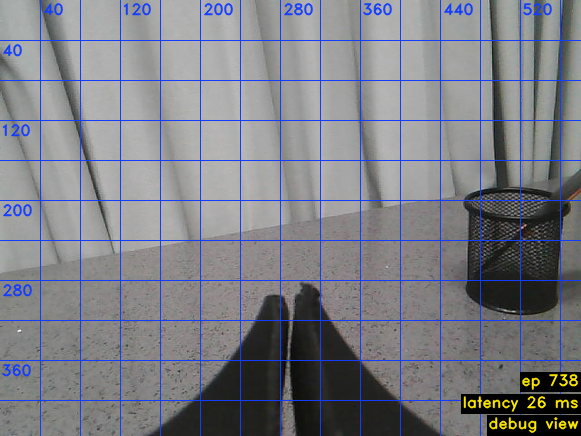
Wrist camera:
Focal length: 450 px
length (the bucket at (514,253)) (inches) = 4.8
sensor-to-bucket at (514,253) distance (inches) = 15.7
